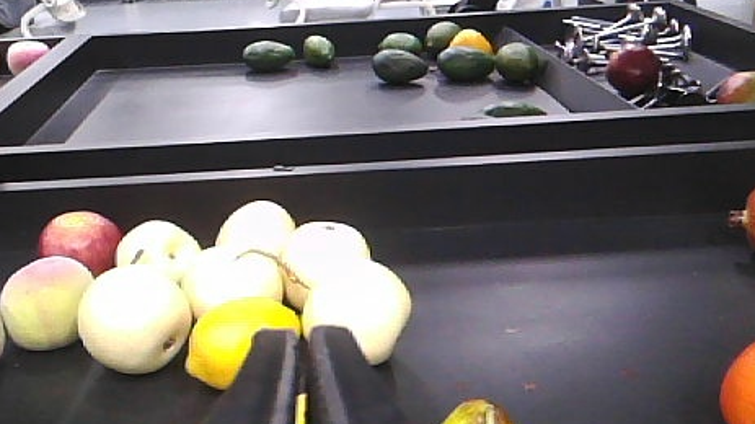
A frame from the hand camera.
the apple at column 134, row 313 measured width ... 3 in.
